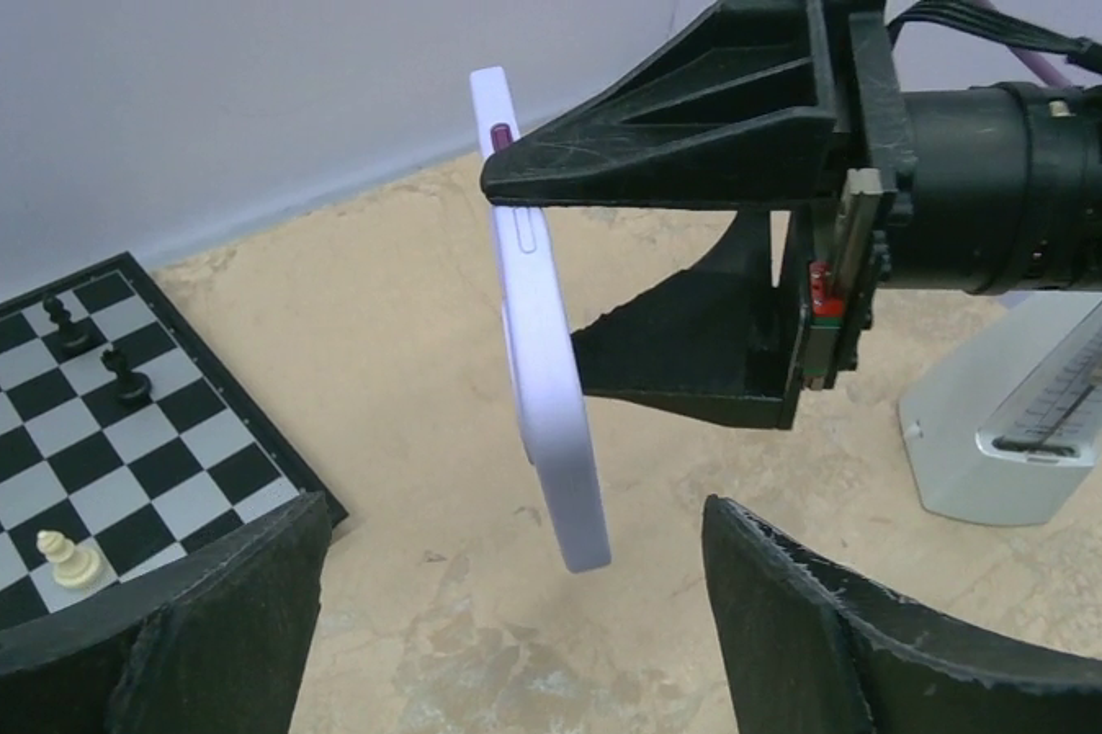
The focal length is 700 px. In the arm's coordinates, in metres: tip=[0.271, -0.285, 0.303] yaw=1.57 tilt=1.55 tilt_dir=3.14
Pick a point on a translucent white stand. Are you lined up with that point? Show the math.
Translucent white stand: at (1025, 417)
Spot straight below the gripper: below the picture
Offset right in the picture ≈ 0.317 m
Offset up in the picture ≈ 0.194 m
Picture right, in the arm's axes = (cos(yaw), sin(yaw)) = (cos(1.57), sin(1.57)) = (0.001, 1.000)
Picture up, in the arm's axes = (-sin(yaw), cos(yaw)) = (-1.000, 0.001)
Move = offset right × picture right + offset up × picture up = 0.317 × (0.001, 1.000) + 0.194 × (-1.000, 0.001) = (-0.194, 0.317) m
Target = tip + move = (0.271, -0.285) + (-0.194, 0.317) = (0.077, 0.032) m
Length of the move = √((-0.194)² + 0.317²) = 0.372 m
Lined up (within 0.02 m)? 0.372 ≥ 0.02, so no
